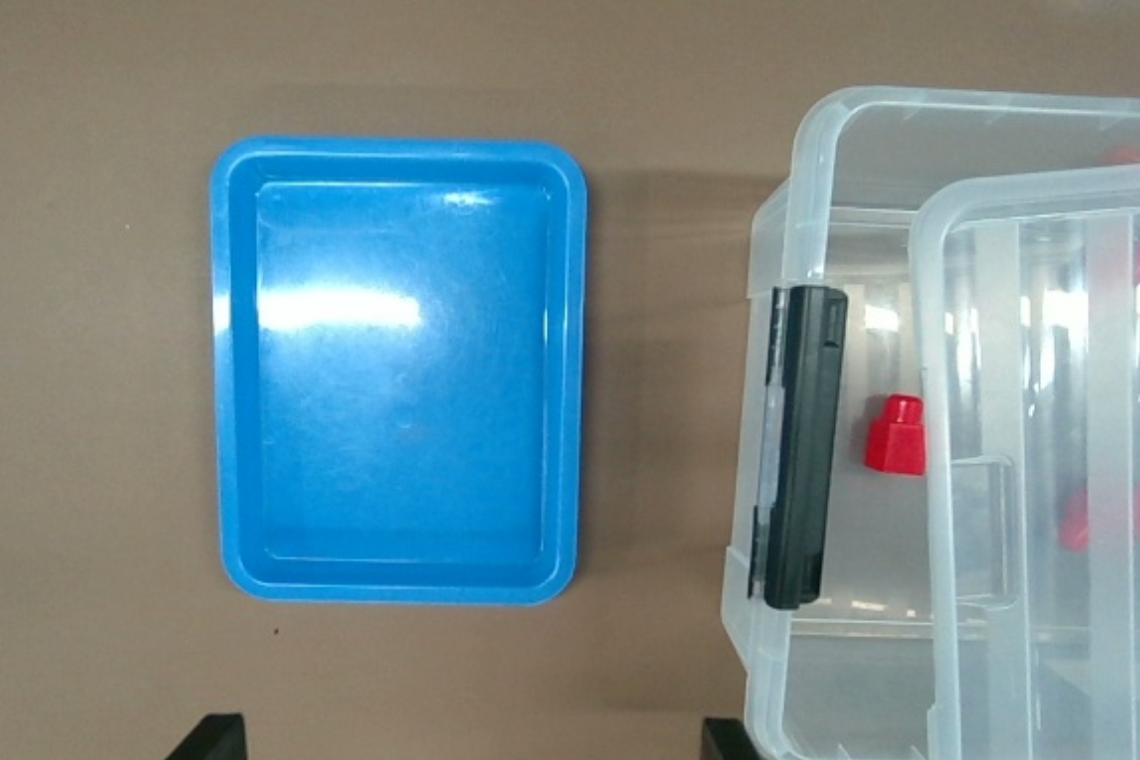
1. Select false or true: the handle would be the longer one if set beside the empty blue tray at pixel [400, 375].
(A) false
(B) true
(A)
2. Would placing the empty blue tray at pixel [400, 375] require more free space than placing the handle?
(A) no
(B) yes
(B)
3. Sliding the camera sideways to centre the handle, which way should it move, right or left?
(A) right
(B) left
(A)
